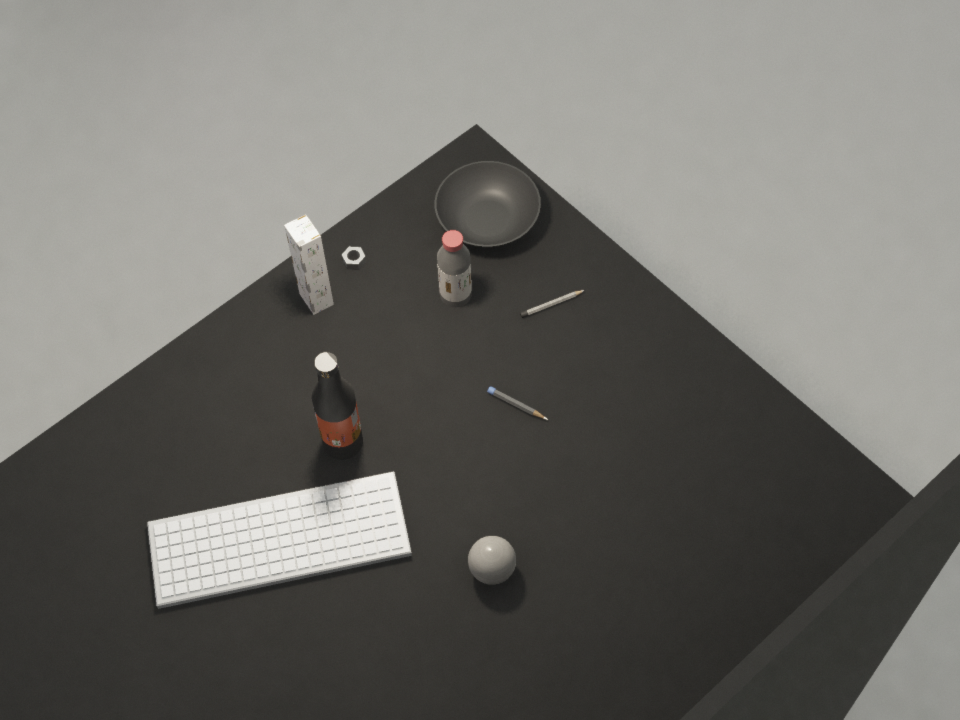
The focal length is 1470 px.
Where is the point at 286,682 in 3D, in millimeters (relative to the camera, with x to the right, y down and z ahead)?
(-261, 435, 1978)

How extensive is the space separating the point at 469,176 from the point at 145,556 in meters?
0.792

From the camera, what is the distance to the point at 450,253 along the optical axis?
2.173m

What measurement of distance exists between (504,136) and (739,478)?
166.0cm

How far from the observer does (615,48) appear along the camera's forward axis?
3.724 metres

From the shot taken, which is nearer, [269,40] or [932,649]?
[932,649]

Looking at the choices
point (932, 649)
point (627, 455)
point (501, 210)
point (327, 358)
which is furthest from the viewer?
point (932, 649)

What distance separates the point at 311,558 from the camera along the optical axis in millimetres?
2051

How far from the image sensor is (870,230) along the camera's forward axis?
3.423 metres

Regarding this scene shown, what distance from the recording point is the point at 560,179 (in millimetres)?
3515

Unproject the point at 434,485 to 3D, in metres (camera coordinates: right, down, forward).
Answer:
(-0.066, 0.182, 2.124)

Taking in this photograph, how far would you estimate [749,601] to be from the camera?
202.5 cm

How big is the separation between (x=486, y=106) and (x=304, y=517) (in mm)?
1788

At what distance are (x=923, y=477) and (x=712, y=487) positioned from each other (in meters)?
1.153

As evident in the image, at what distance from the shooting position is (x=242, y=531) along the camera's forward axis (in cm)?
207.7

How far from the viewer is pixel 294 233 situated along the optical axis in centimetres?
213.0

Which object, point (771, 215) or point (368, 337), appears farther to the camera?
point (771, 215)
